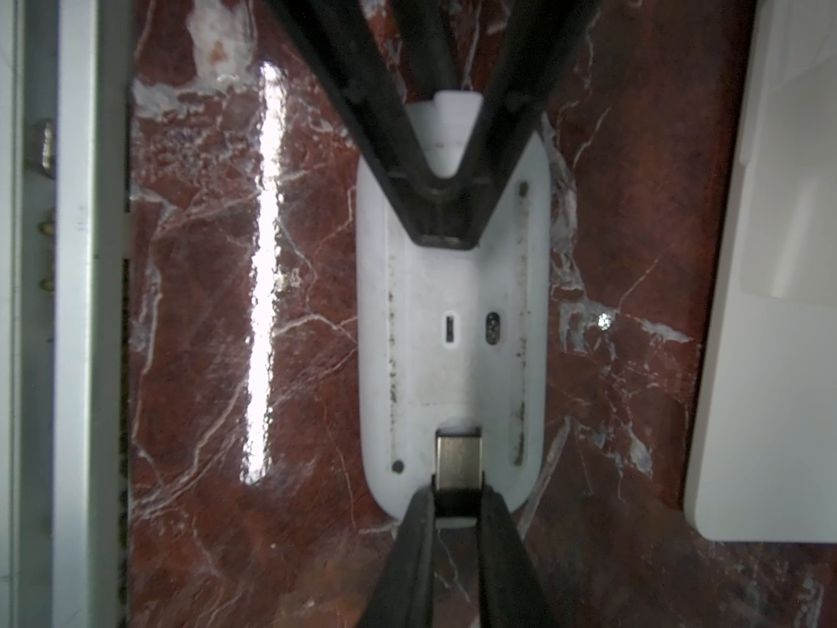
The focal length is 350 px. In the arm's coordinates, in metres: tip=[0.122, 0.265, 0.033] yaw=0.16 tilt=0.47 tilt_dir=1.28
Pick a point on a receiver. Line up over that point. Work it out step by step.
Receiver: at (458, 462)
Where the gripper would land: (457, 509)
Error right in the image ≈ 0.000 m
Error up in the image ≈ 0.013 m
Image right, in the arm's axes = (cos(yaw), sin(yaw)) = (cos(0.16), sin(0.16)) = (0.987, 0.159)
Image up, in the arm's axes = (-sin(yaw), cos(yaw)) = (-0.159, 0.987)
Move = error right × image right + error up × image up = 0.000 × (0.987, 0.159) + 0.013 × (-0.159, 0.987) = (-0.002, 0.013) m
New position = tip + move = (0.122, 0.265) + (-0.002, 0.013) = (0.120, 0.278) m
Length of the move = √((-0.002)² + 0.013²) = 0.013 m
Lined up before moving (within 0.02 m)? 0.013 < 0.02, so yes
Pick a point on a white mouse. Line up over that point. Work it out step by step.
White mouse: at (451, 337)
Where the gripper would land: (457, 509)
Error right in the image ≈ -0.002 m
Error up in the image ≈ 0.044 m
Image right, in the arm's axes = (cos(yaw), sin(yaw)) = (cos(0.16), sin(0.16)) = (0.987, 0.159)
Image up, in the arm's axes = (-sin(yaw), cos(yaw)) = (-0.159, 0.987)
Move = error right × image right + error up × image up = -0.002 × (0.987, 0.159) + 0.044 × (-0.159, 0.987) = (-0.009, 0.043) m
New position = tip + move = (0.122, 0.265) + (-0.009, 0.043) = (0.113, 0.308) m
Length of the move = √((-0.009)² + 0.043²) = 0.044 m
Lined up before moving (within 0.02 m)? 0.044 ≥ 0.02, so no
